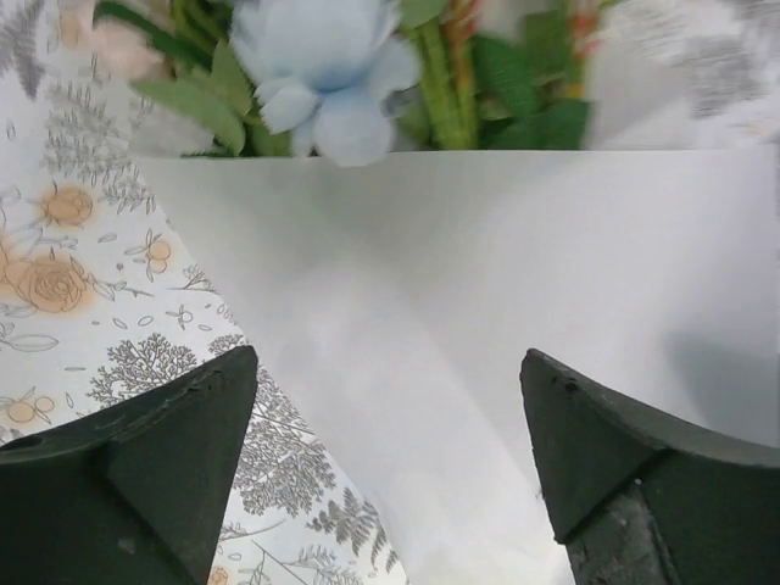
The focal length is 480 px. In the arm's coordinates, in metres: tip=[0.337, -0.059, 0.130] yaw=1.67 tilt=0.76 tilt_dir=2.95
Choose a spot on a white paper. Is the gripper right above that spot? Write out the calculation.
White paper: at (391, 287)
Spot straight below the gripper: (331, 300)
Error right in the image: about 0.035 m
Error up in the image: about 0.008 m
Image right, in the arm's axes = (cos(yaw), sin(yaw)) = (cos(1.67), sin(1.67)) = (-0.099, 0.995)
Image up, in the arm's axes = (-sin(yaw), cos(yaw)) = (-0.995, -0.099)
Move = error right * image right + error up * image up = 0.035 * (-0.099, 0.995) + 0.008 * (-0.995, -0.099) = (-0.011, 0.034) m
New position = tip + move = (0.337, -0.059) + (-0.011, 0.034) = (0.326, -0.025) m
Distance to move = sqrt((-0.011)^2 + 0.034^2) = 0.036 m
Lined up (within 0.02 m)? 0.036 >= 0.02, so no
